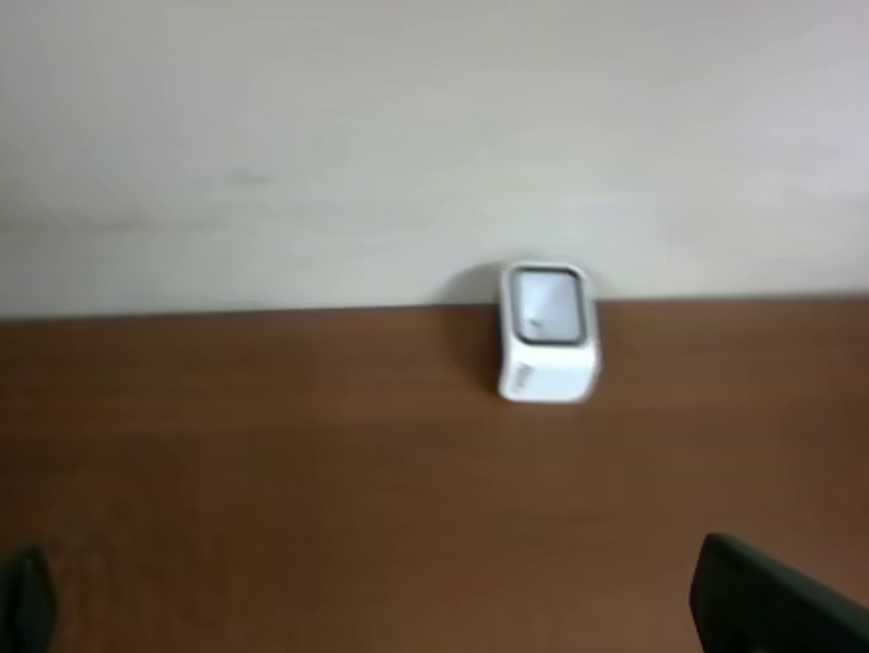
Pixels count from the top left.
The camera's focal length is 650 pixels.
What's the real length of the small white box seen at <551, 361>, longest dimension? 13.9 cm.
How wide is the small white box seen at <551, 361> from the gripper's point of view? 9.5 cm.
